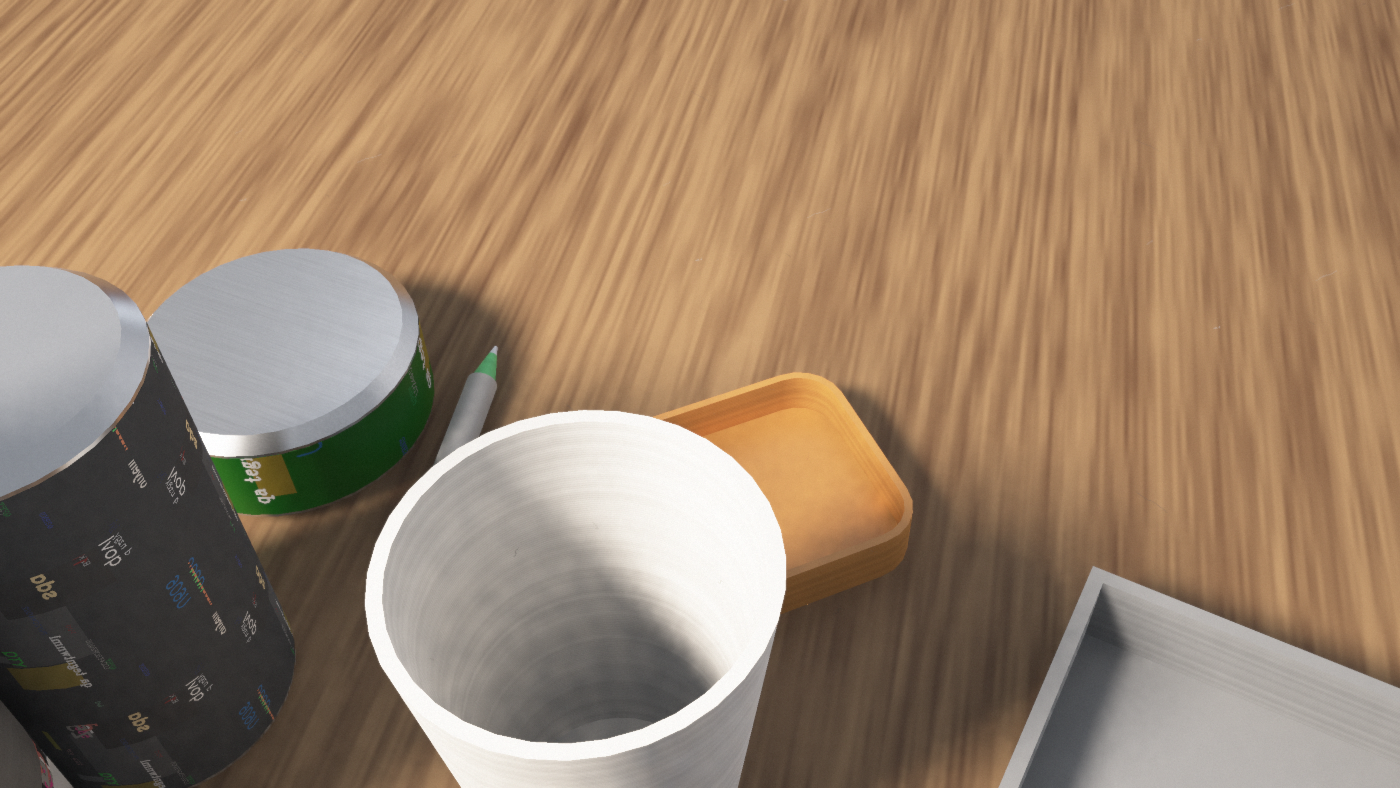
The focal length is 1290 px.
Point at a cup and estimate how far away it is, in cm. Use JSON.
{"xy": [581, 605], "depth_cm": 29.6}
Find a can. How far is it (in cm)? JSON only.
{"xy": [298, 375], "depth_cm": 36.6}
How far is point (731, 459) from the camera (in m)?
0.25
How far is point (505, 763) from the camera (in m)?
0.21
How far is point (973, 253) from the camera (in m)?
0.45
